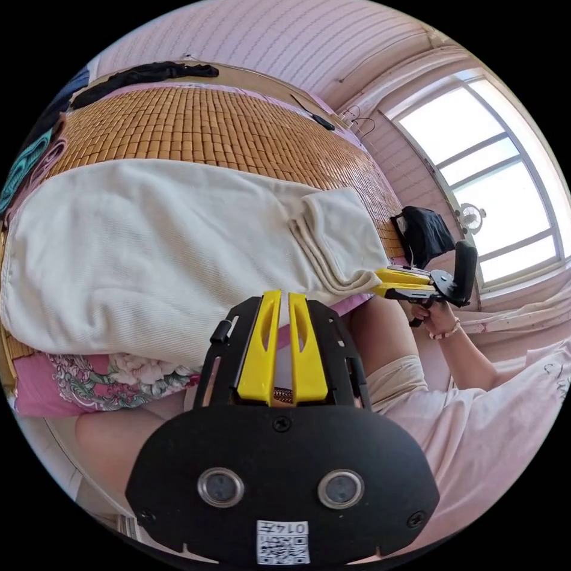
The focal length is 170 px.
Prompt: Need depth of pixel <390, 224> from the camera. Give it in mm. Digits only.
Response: 684

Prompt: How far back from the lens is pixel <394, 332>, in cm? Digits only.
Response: 36.2

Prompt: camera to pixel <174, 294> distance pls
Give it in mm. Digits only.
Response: 168

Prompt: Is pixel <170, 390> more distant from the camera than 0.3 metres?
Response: No.

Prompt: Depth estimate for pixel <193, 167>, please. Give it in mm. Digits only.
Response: 209

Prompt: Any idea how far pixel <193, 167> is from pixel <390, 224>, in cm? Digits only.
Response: 80.9

